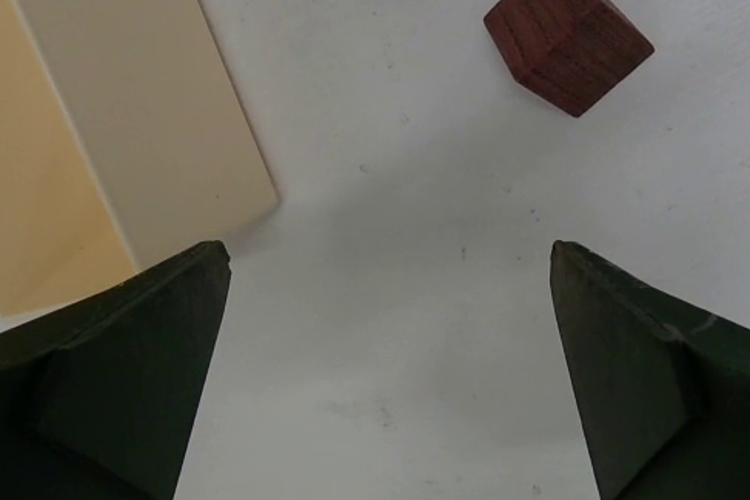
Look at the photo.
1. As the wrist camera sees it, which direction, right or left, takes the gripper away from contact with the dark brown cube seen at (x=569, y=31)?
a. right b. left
b
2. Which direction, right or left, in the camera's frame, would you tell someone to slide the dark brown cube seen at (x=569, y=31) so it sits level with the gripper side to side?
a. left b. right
a
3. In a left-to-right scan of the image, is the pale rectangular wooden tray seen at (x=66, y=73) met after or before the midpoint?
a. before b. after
a
